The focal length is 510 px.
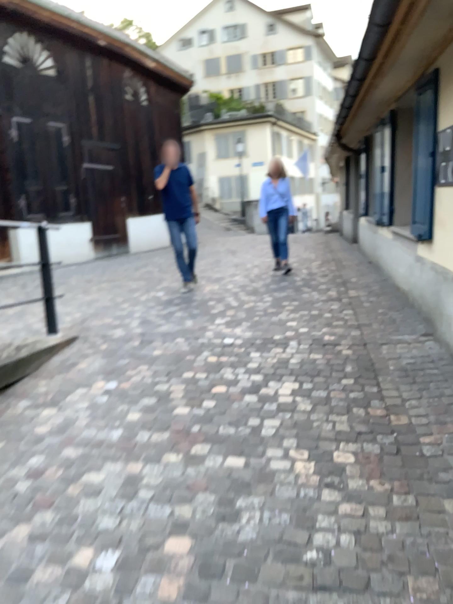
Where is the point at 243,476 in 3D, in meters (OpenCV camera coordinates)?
(0.08, 0.83, 2.32)

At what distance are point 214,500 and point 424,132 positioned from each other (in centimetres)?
330

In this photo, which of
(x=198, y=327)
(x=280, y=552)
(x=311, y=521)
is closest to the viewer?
(x=280, y=552)

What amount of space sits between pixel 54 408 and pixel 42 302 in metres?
1.56

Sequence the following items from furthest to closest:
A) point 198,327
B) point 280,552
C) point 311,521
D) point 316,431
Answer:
point 198,327 → point 316,431 → point 311,521 → point 280,552

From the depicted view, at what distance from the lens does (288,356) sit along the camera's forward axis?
3762 mm

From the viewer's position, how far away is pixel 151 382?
3.43m

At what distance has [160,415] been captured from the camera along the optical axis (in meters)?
2.96

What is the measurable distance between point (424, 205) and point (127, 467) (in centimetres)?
308

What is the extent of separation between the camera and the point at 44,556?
1912mm

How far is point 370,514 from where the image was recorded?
2016 mm

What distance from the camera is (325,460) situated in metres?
2.40

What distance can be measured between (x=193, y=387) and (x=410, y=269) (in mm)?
2482

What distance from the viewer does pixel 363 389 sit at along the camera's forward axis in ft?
10.2

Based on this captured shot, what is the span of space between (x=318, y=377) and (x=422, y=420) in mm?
785

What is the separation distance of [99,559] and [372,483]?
3.82ft

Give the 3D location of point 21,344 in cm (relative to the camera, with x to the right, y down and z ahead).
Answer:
(-169, 41, 420)

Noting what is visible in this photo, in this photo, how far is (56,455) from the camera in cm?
260

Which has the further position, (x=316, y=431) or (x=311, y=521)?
(x=316, y=431)

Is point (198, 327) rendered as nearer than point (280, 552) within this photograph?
No

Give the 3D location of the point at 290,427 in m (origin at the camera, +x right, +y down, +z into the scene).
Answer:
(0.35, 0.71, 2.73)

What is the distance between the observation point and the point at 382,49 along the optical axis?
373 centimetres
